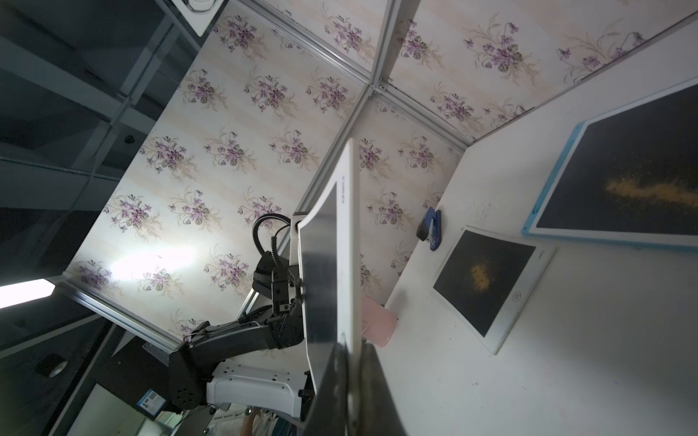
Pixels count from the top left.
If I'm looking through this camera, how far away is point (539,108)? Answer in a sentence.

Measured from the camera, point (539,108) is 49.0 cm away.

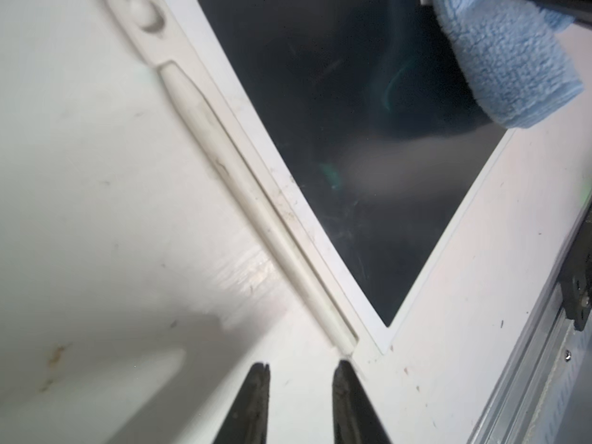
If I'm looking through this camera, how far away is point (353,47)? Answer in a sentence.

Measured from the camera, point (353,47) is 12.6 cm away.

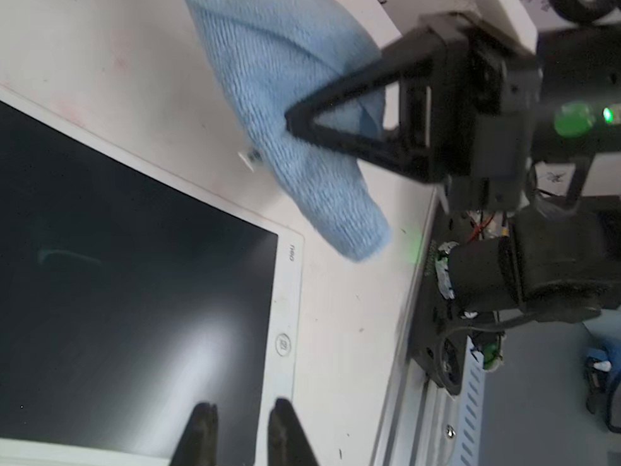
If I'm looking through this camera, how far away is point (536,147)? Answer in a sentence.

Measured from the camera, point (536,147) is 20.3 cm away.

